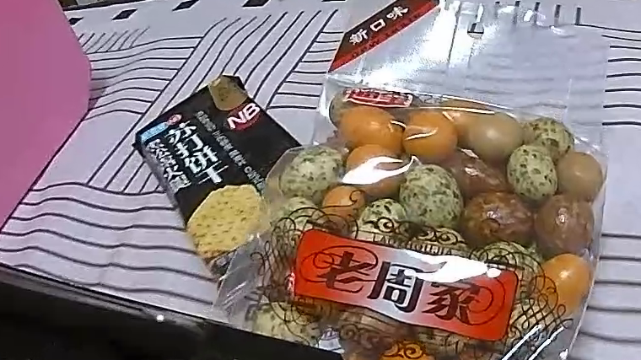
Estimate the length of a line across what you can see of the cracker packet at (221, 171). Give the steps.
Real size ≈ 5.3 cm
Opposite edges: (177, 204), (283, 128)
Size in the image = √((283 − 177)² + (204 − 128)²) = 130 px
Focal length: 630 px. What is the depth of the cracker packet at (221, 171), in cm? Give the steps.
Distance = focal length × real size / size in the image = 630 × 5.3 / 130 = 25.7 cm
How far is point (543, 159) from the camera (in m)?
0.165
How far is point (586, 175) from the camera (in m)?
0.163
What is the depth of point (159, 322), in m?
0.077
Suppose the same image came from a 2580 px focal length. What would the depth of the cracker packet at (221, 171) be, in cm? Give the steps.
Distance = focal length × real size / size in the image = 2580 × 5.3 / 130 = 105.2 cm
